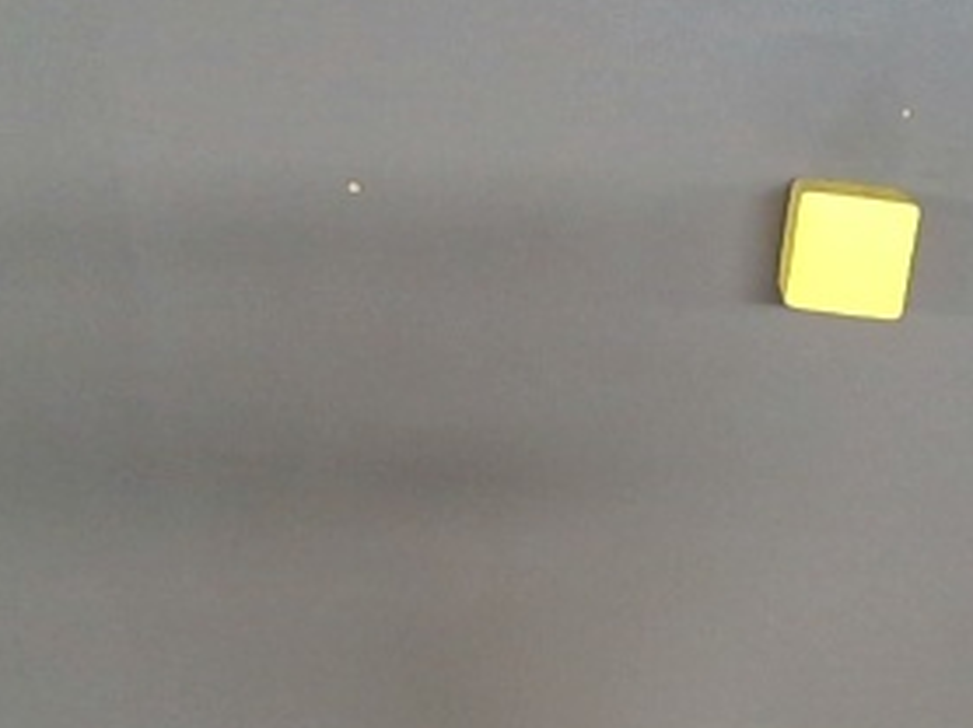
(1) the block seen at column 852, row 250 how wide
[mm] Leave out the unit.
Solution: 55
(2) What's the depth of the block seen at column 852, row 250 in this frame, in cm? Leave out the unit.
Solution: 56.5
